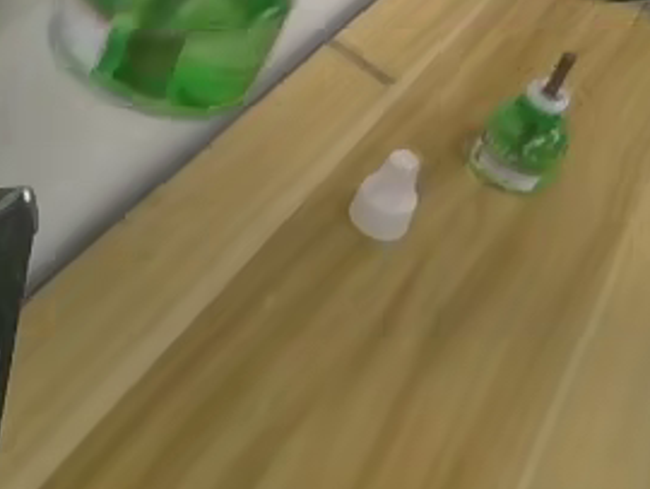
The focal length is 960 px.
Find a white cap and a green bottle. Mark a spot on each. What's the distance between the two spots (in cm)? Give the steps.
White cap: at (386, 203), depth ≈ 41.9 cm
Green bottle: at (518, 150), depth ≈ 46.5 cm
Gap across the image ≈ 7.3 cm
Depth gap = 46.5 − 41.9 = 4.6 cm
Distance = √(gap across the image² + depth gap²) = √(7.3² + 4.6²) = 8.6 cm
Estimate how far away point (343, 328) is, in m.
0.385
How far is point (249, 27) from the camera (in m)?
0.160
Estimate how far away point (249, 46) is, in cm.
16.4
